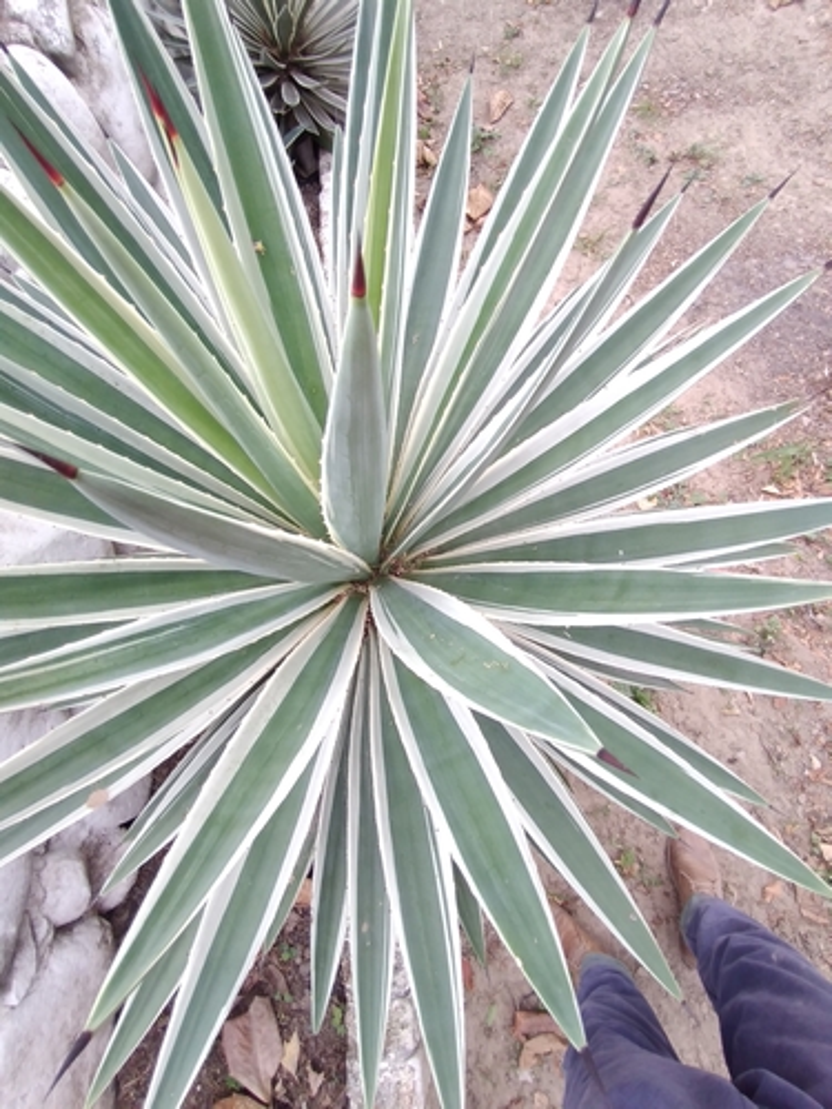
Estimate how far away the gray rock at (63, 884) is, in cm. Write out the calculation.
Opposite edges: (63, 851), (63, 927)
Physical span: about 14.7 cm
Apparent span = 927 - 851 = 76 px
Focal length: about 730 px
Distance = focal length * physical span / apparent span = 730 * 14.7 / 76 = 141.2 cm
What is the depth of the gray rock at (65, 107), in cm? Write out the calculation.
Opposite edges: (0, 52), (108, 149)
Physical span: about 36.3 cm
Apparent span = sqrt((108 - 0)^2 + (149 - 52)^2) = 145 px
Distance = focal length * physical span / apparent span = 730 * 36.3 / 145 = 182.8 cm
